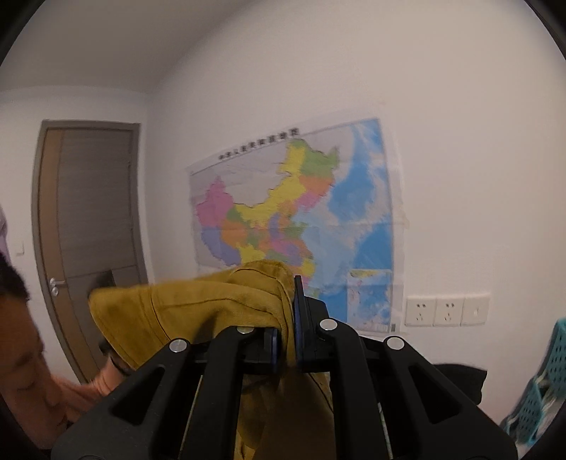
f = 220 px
The surface at (x=347, y=107) vs the surface at (x=252, y=221), which is nearer the lens?
the surface at (x=347, y=107)
Tell me the distance between the surface at (x=331, y=127) and the surface at (x=239, y=87).
~467 millimetres
If you stretched a string from the surface at (x=252, y=221) straight to the surface at (x=347, y=107), how long would it be?
~481 millimetres
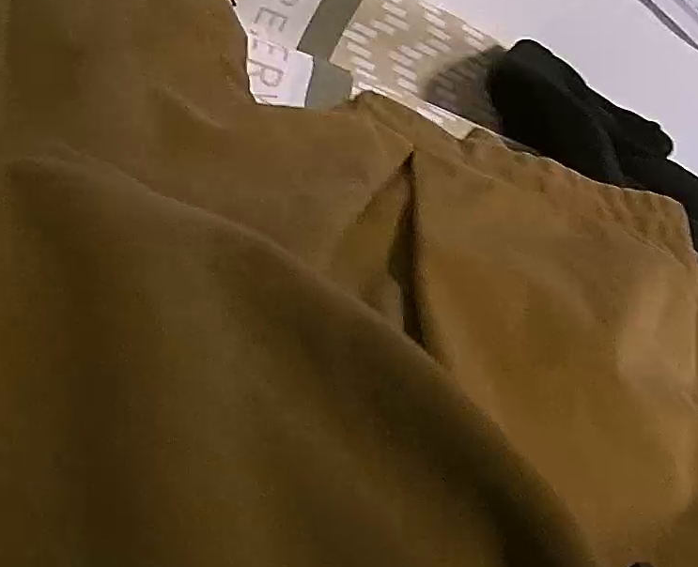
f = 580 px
The surface at (x=102, y=294) vs the surface at (x=626, y=476), which is nearer the lens?
the surface at (x=102, y=294)
Tell me the distance between the surface at (x=512, y=222) and the surface at (x=655, y=112).
~317 millimetres
If you stretched a string from the surface at (x=257, y=135) straight to the surface at (x=379, y=16), how long would it be?
~237 millimetres
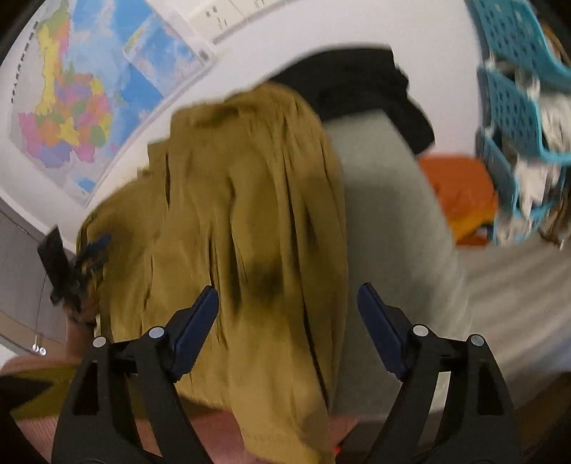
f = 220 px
The surface at (x=118, y=117) vs the surface at (x=409, y=237), which is nearer the lens?
the surface at (x=409, y=237)
Tell me the distance between the surface at (x=409, y=237) and the surface at (x=359, y=200).
~60 millimetres
If you stretched a string from the surface at (x=425, y=220) straight to the surface at (x=145, y=108), how long would it be?
~614 millimetres
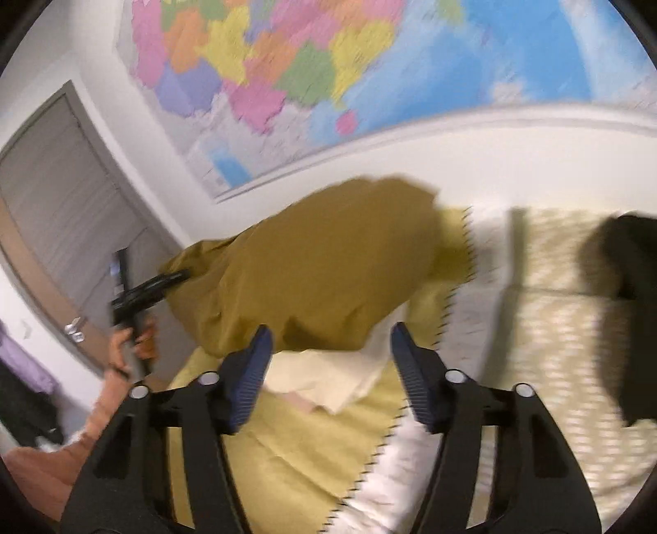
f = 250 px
The surface at (x=269, y=129) vs the surface at (x=428, y=155), which is nearer the lens?
the surface at (x=428, y=155)
Tell me the distance between the surface at (x=462, y=292) and the surface at (x=269, y=129).
~322 millimetres
If you stretched a string from the surface at (x=364, y=406) straight to the surface at (x=322, y=61), how long would it be?
~335 millimetres
